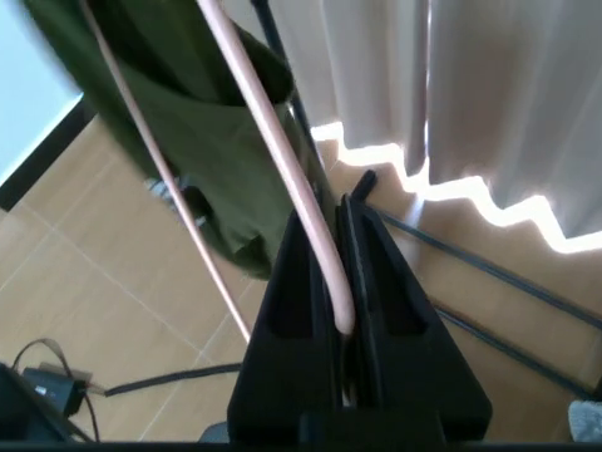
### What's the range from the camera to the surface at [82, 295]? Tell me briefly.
That's 1.406 meters.

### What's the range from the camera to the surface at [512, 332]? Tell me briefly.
That's 0.958 meters.

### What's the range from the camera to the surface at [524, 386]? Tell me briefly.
That's 0.904 meters.

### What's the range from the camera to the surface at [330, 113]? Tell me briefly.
That's 1.049 meters.

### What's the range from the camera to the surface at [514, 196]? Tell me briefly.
That's 0.990 meters.

